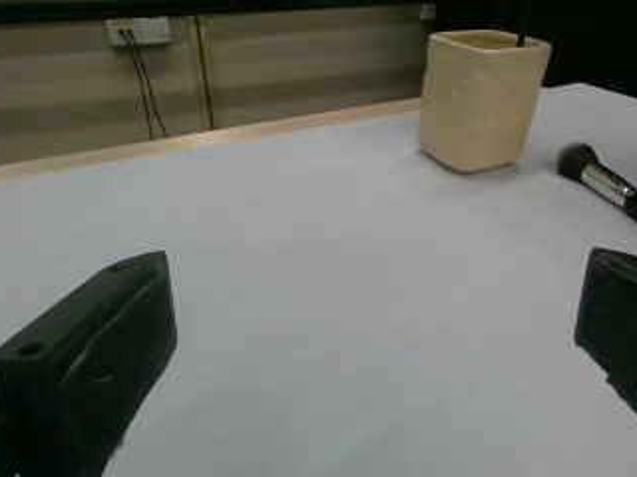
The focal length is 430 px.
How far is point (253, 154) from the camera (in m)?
0.427
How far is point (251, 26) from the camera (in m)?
1.437
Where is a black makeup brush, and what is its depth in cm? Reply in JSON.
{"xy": [580, 165], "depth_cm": 37.7}
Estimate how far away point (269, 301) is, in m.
0.256
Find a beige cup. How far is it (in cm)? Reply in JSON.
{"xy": [482, 78], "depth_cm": 34.0}
